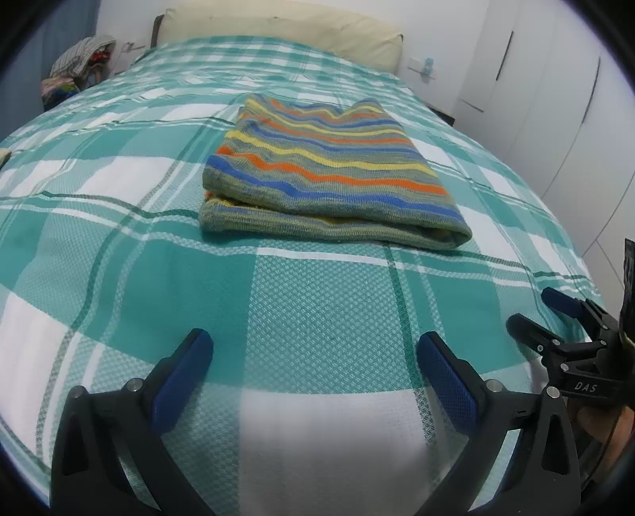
Q1. Please report the distance between the lens and the surface at (460, 190). (Unit: centimeters) Answer in JSON.
A1. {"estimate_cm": 25.4}

Q2. Quick one: depth of the checked bedspread near (318, 318) (centimeters)? Answer in JSON.
A2. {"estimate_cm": 11.6}

Q3. I'm trying to tell which is farther from the camera, the surface at (156, 398) or the surface at (452, 120). Answer in JSON.
A3. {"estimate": "surface at (452, 120)"}

Q4. What is the direct line distance between the checked bedspread near (318, 318) and the surface at (460, 190) (centimeters)? Answer in JSON.
A4. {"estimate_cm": 25.2}

